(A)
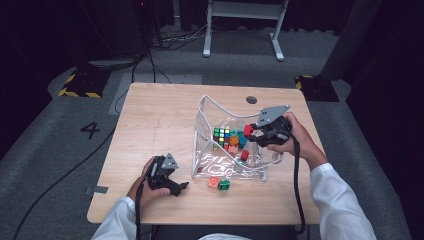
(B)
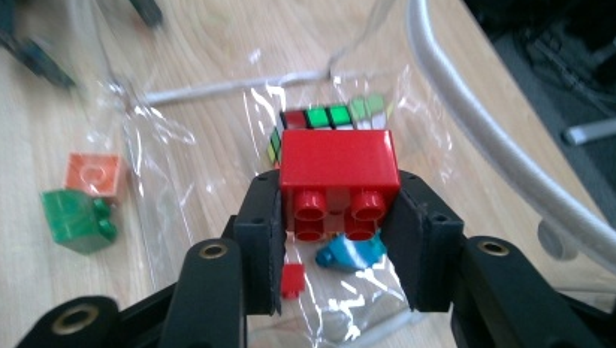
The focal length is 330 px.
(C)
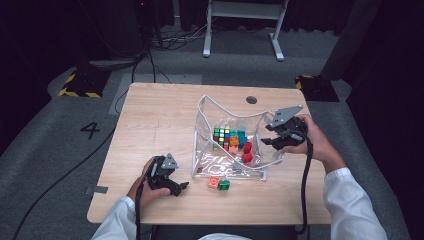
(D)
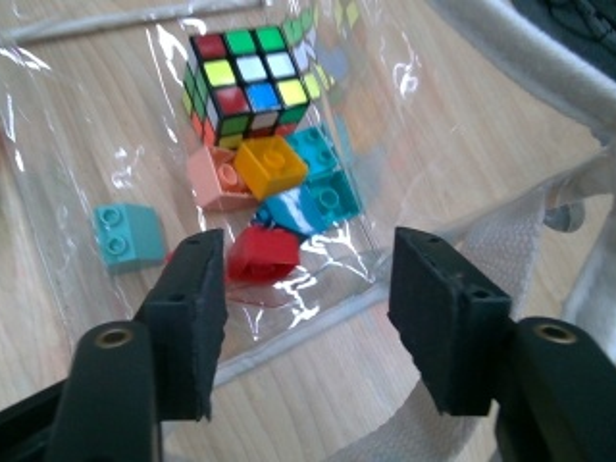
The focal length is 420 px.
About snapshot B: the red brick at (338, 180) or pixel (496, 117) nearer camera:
red brick at (338, 180)
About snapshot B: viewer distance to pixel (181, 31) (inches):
12
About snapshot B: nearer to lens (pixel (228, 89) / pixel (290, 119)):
pixel (290, 119)
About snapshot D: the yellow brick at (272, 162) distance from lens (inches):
10
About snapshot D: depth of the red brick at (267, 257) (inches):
9
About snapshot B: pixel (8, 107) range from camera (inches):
10
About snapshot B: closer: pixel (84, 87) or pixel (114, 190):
pixel (114, 190)
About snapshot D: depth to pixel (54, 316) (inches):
8
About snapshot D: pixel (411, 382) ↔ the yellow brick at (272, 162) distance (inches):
6
